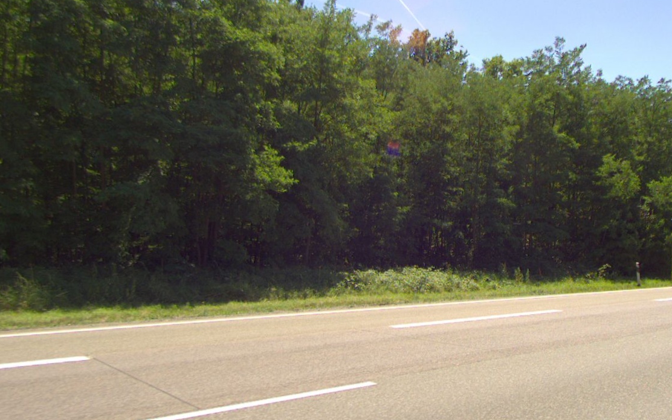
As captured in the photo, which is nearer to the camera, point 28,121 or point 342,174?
point 28,121

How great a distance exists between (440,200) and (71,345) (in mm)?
26989

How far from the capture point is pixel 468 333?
10.6 metres

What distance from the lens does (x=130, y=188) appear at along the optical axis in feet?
61.9

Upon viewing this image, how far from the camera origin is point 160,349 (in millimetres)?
9173

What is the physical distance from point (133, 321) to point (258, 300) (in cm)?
616

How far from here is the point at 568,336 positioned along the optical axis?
10318 mm

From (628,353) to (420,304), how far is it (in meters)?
8.63

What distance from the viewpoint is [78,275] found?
18252 millimetres

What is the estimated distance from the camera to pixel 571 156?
34356 mm

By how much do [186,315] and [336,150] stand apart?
38.4ft

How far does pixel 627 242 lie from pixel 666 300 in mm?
21513

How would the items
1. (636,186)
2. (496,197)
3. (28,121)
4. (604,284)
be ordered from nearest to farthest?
(28,121) → (604,284) → (496,197) → (636,186)

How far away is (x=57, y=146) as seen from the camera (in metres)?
19.5

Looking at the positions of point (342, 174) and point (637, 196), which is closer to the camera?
point (342, 174)

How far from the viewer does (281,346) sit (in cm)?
931

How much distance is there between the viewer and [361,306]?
16117 millimetres

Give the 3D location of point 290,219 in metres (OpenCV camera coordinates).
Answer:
(-1.75, 0.36, 23.60)

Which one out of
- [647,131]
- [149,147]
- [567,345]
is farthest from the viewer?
[647,131]

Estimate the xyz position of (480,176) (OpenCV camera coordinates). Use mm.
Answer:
(8218, -1802, 33624)

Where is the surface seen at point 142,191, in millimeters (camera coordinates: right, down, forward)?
(-5913, -527, 19034)

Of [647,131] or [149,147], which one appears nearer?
[149,147]

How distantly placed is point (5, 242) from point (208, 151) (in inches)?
274
